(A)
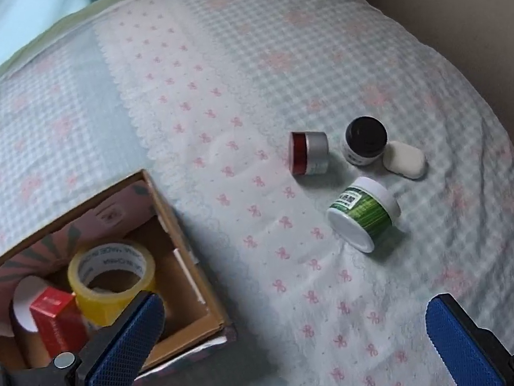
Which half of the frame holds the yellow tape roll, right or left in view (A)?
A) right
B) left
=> B
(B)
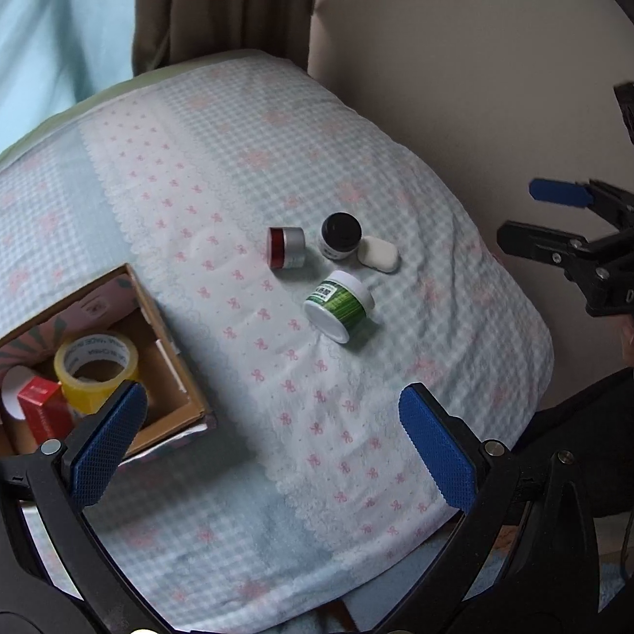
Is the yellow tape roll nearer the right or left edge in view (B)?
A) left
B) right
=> A
